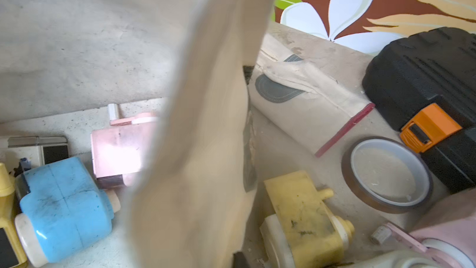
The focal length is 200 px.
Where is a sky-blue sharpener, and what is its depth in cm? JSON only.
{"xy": [62, 208], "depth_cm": 17.8}
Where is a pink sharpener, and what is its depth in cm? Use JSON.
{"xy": [120, 150], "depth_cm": 21.3}
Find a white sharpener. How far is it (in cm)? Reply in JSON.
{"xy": [4, 150], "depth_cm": 21.6}
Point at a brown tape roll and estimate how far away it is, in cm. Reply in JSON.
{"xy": [387, 175], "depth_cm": 24.7}
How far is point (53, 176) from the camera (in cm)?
19.0
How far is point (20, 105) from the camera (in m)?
0.224
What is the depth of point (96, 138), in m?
0.214
